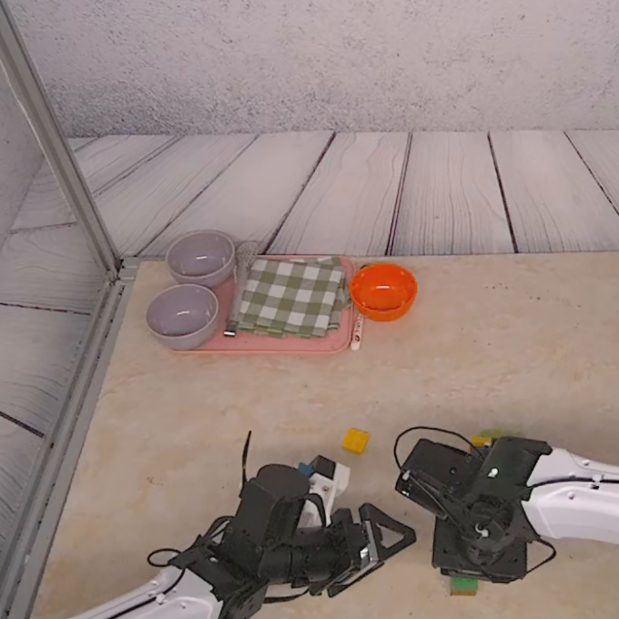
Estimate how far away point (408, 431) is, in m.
0.719
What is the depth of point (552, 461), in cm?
59.5
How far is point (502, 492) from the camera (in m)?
0.586
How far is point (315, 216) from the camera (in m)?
1.207
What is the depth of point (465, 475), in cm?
66.3
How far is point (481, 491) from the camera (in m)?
0.598
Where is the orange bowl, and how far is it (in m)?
(381, 293), 1.132 m
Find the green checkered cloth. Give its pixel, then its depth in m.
(305, 297), 1.166 m
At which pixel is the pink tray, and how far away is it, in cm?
(229, 339), 111.6 cm
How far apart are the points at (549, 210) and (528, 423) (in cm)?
39.5
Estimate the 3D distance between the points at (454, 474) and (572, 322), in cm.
55.8
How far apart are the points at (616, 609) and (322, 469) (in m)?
0.402
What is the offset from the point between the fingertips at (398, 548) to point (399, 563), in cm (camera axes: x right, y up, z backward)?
0.1, -4.1, -6.5
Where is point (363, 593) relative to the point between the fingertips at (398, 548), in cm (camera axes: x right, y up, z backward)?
-4.3, -7.0, -3.8
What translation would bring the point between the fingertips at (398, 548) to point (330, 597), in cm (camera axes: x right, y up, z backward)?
-7.9, -5.1, 1.9
